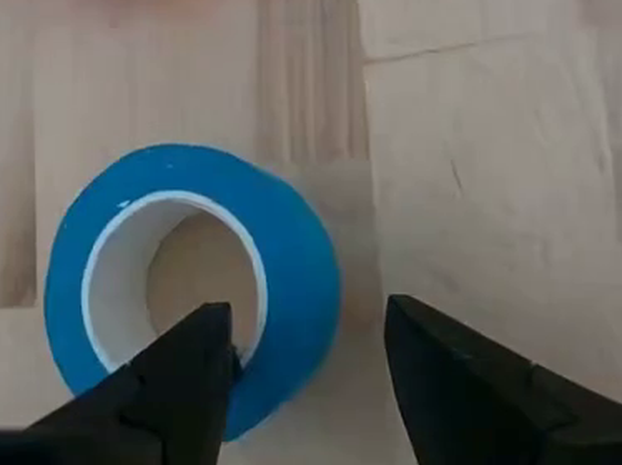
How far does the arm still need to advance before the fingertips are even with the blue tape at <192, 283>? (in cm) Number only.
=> 1.8
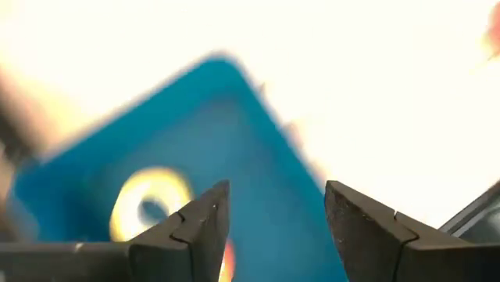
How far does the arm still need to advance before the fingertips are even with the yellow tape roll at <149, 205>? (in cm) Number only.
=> 10.6
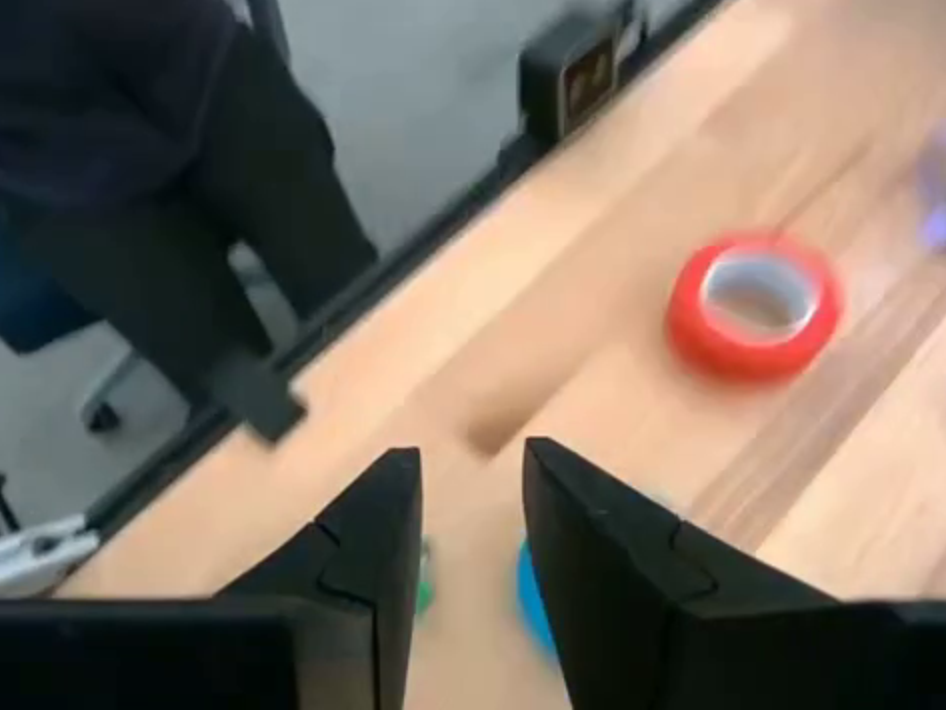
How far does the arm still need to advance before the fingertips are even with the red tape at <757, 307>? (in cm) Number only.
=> 16.6
